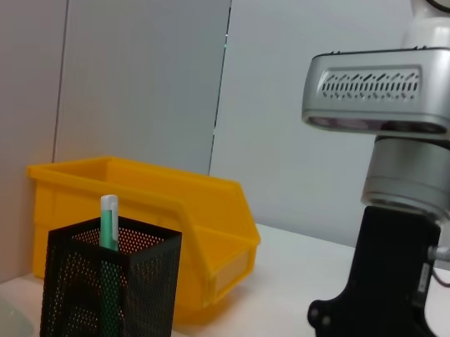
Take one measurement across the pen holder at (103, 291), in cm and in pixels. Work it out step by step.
True size ~ 9.6 cm
Edge pixels: (45, 274), (176, 285)
Size in pixels = sqrt((176 - 45)**2 + (285 - 274)**2) = 131 px
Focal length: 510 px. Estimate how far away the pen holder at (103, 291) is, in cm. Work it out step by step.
Distance from the camera = focal length * true size / size in pixels = 510 * 9.6 / 131 = 37.4 cm
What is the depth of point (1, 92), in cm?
48.4
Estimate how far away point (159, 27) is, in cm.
70.5
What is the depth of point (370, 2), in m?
0.814
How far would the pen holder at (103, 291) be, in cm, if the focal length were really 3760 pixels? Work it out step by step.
Distance from the camera = focal length * true size / size in pixels = 3760 * 9.6 / 131 = 275.5 cm
